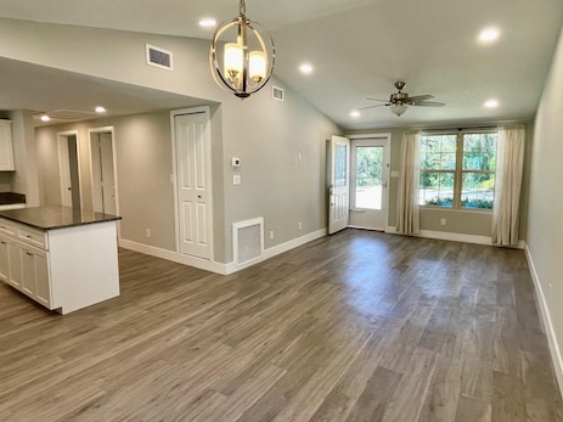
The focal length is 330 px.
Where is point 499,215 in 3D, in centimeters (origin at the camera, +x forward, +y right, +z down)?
(568, 399, 8)

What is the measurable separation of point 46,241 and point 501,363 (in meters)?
4.11

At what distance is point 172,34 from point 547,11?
361cm

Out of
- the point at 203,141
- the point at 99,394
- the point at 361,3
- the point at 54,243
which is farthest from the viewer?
the point at 203,141

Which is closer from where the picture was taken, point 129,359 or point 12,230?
point 129,359

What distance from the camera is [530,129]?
533 cm

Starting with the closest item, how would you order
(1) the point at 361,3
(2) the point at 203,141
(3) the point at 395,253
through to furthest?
(1) the point at 361,3 → (2) the point at 203,141 → (3) the point at 395,253

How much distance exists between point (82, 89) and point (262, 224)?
2809mm

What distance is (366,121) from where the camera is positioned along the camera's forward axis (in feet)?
21.6

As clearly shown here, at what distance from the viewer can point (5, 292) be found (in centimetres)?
407

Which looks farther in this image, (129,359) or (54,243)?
(54,243)

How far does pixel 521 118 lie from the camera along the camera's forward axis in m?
5.33

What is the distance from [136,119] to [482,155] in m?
6.21

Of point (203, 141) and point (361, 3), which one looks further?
point (203, 141)

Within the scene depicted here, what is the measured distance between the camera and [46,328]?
3184 millimetres

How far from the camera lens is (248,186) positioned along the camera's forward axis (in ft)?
15.7

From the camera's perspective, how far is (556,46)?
2.97 metres

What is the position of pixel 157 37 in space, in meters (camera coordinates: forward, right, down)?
(3.55, -1.34, -1.91)

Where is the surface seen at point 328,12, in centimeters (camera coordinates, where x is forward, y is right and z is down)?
(301, 47, -192)

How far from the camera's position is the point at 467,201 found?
20.3 ft

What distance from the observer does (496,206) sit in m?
5.69

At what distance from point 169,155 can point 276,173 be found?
164cm

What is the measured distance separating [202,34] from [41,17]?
141cm
